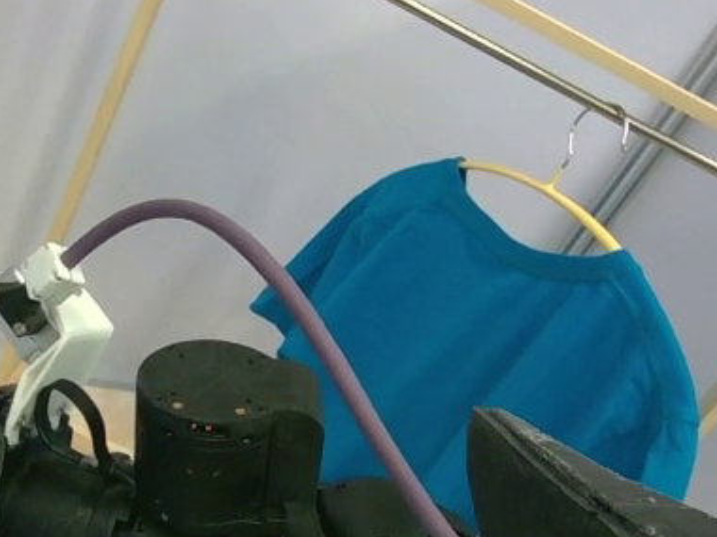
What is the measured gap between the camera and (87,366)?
0.34m

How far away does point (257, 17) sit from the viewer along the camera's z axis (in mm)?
838

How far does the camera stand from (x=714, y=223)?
105.5cm

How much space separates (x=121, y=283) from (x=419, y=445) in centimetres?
41.1

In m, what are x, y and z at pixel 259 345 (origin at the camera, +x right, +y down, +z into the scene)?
(-0.136, 0.104, 1.088)

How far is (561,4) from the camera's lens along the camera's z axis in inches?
37.93

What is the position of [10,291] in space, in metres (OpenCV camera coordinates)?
(-0.149, 0.009, 0.331)

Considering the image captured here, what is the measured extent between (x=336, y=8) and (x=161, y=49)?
19.0cm

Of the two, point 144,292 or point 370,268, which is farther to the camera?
point 144,292

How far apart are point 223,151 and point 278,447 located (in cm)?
65.6

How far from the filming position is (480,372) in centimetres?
71.3

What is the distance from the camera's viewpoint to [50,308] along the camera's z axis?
33.1 cm

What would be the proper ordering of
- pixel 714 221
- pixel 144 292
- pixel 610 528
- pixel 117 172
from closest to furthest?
pixel 610 528 < pixel 117 172 < pixel 144 292 < pixel 714 221

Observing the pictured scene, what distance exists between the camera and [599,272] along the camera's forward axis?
0.64 m

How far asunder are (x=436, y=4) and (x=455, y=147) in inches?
8.02

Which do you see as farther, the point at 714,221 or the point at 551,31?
the point at 714,221

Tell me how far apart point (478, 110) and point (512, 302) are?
0.39 m

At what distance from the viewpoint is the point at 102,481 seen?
0.32 m

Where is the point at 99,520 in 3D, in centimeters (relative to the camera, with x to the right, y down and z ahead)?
(-10.3, 10.1, 30.8)

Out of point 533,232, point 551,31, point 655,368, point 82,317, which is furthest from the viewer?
point 533,232

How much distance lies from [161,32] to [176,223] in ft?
0.73

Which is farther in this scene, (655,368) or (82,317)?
(655,368)

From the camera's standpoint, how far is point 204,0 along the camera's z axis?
2.637 feet
